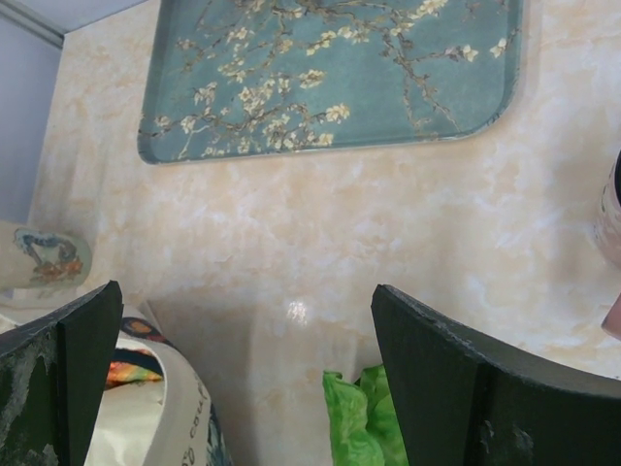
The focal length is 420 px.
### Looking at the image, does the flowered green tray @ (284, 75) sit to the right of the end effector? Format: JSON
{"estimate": true}

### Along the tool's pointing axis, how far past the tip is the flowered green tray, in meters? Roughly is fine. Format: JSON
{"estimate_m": 0.36}

